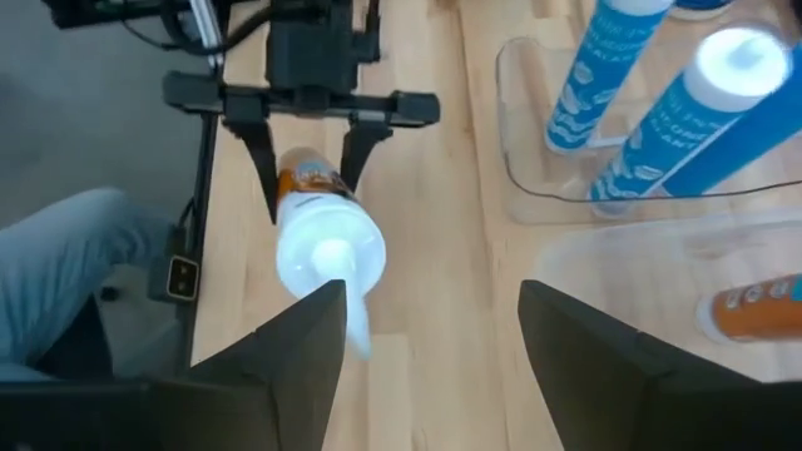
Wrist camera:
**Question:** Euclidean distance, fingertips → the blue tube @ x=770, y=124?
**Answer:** The blue tube @ x=770, y=124 is 32.5 centimetres away.

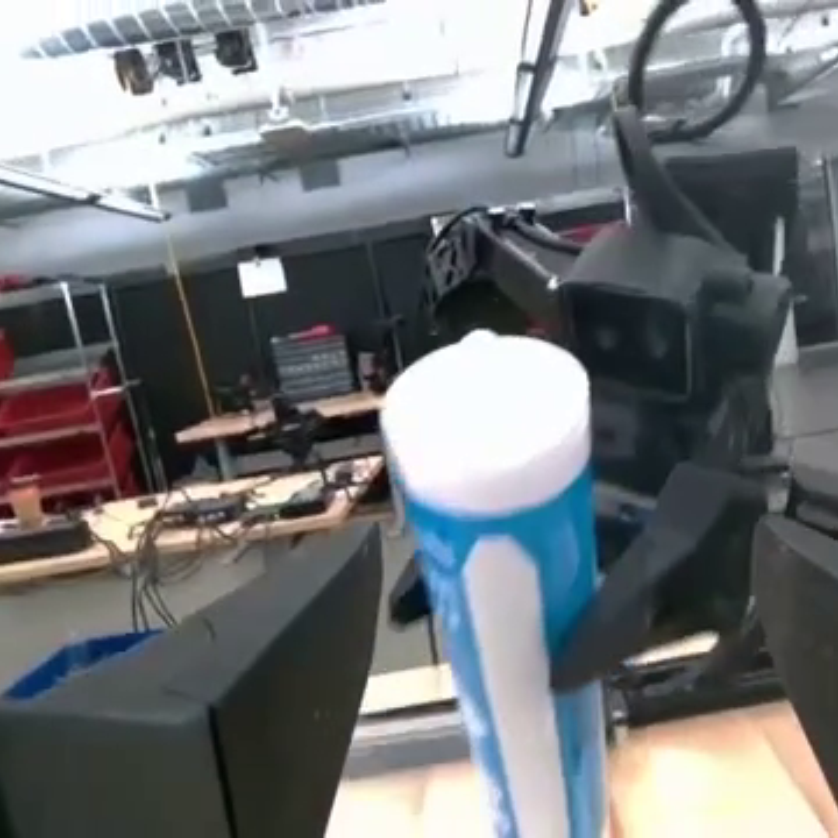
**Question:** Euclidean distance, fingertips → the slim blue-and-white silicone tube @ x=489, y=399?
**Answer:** The slim blue-and-white silicone tube is 6.6 centimetres away.

